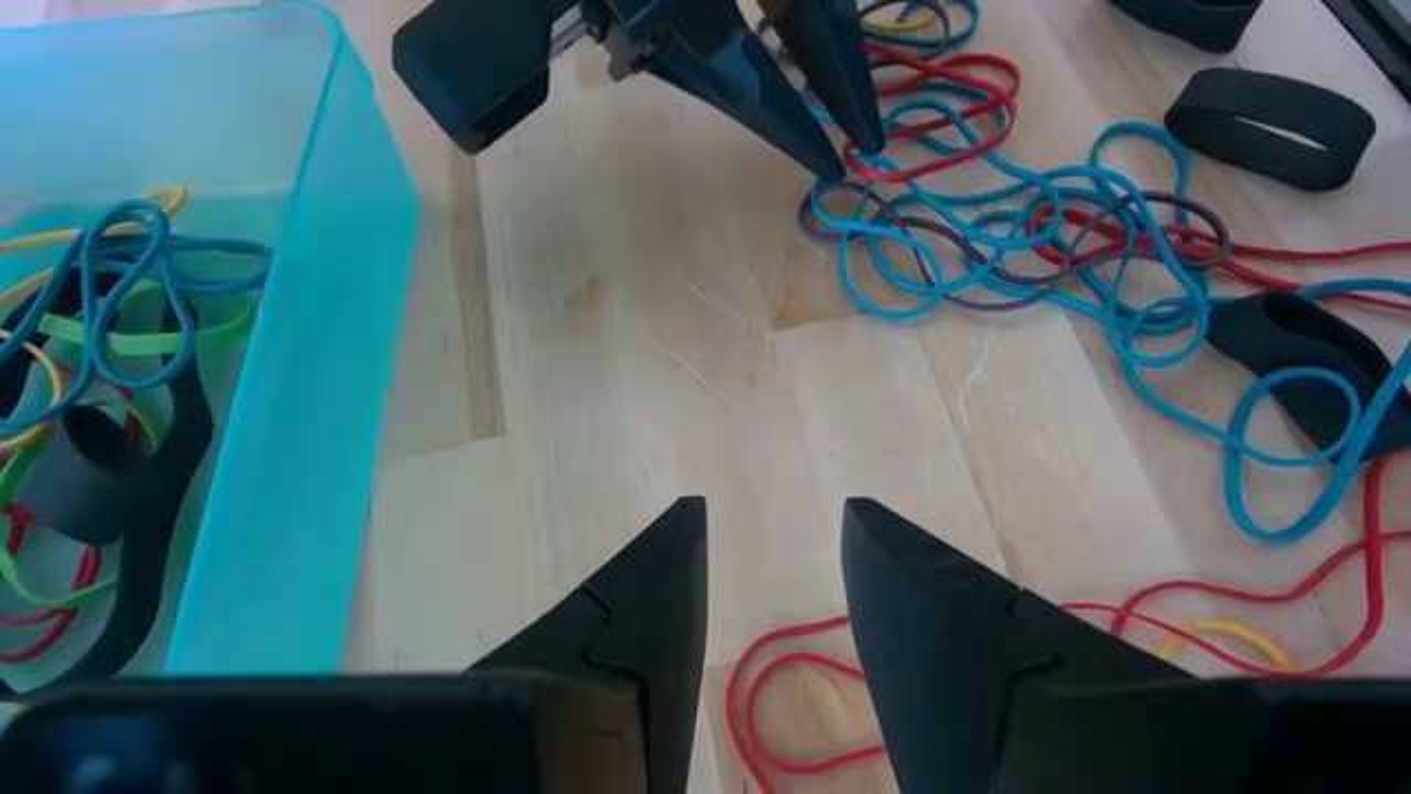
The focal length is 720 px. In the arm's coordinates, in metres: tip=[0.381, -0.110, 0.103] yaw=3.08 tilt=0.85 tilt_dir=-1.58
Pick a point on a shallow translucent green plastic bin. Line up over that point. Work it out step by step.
Shallow translucent green plastic bin: pixel (212, 100)
Where the gripper would land: (773, 640)
Error right in the image: about -0.176 m
Error up in the image: about 0.162 m
Image right, in the arm's axes = (cos(yaw), sin(yaw)) = (cos(3.08), sin(3.08)) = (-0.998, 0.062)
Image up, in the arm's axes = (-sin(yaw), cos(yaw)) = (-0.062, -0.998)
Move = error right * image right + error up * image up = -0.176 * (-0.998, 0.062) + 0.162 * (-0.062, -0.998) = (0.166, -0.173) m
New position = tip + move = (0.381, -0.110) + (0.166, -0.173) = (0.547, -0.283) m
Distance to move = sqrt(0.166^2 + (-0.173)^2) = 0.240 m
Lined up already (within 0.02 m)? 0.240 >= 0.02, so no
